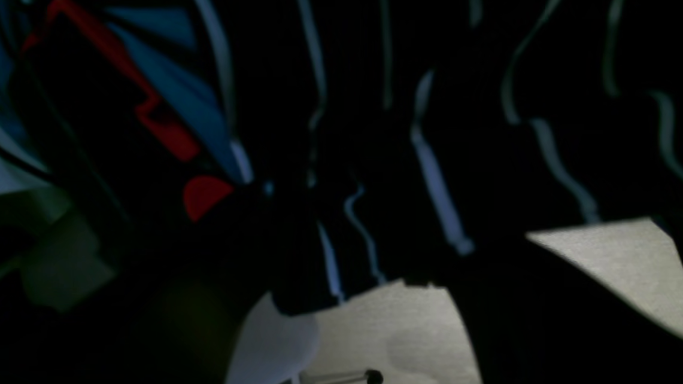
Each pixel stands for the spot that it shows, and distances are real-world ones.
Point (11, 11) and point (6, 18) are 3 millimeters apart.
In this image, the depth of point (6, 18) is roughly 102 millimeters.
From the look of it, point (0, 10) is 102 millimeters from the camera.
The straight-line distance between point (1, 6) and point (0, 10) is 1 millimeter.
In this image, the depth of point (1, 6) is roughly 101 millimeters.
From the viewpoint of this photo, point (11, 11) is 101 millimeters away.
